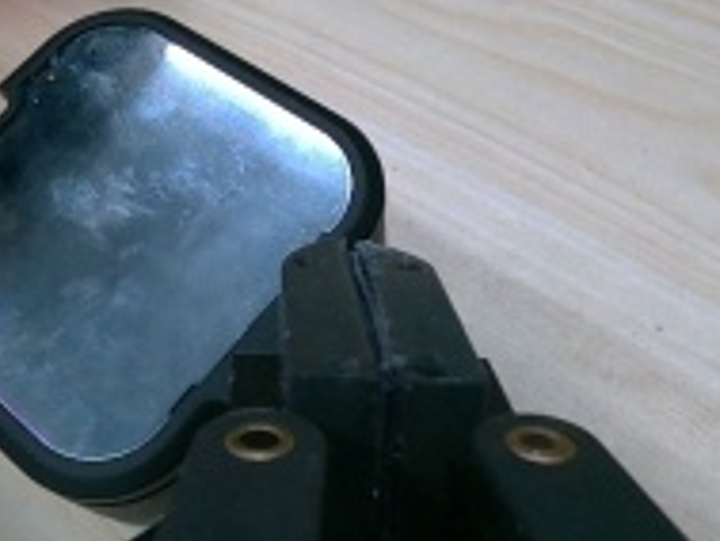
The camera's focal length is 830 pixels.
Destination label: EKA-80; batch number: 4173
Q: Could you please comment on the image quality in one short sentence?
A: The image is somewhat soft and grainy, with a bright reflection on the shiny surface.
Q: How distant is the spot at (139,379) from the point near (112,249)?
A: 2.2 centimetres
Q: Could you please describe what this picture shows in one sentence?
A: A dark gripper with two brass-coloured rings is next to a black-rimmed, rounded rectangular object with a shiny, smudged silvery surface, on a pale wood-grain surface.
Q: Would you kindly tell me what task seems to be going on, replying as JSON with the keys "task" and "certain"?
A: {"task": "the gripper appears to be approaching or handling a black-rimmed object with a shiny surface", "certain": false}
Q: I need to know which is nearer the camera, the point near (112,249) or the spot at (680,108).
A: the point near (112,249)
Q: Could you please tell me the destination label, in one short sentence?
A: The destination label is EKA-80.
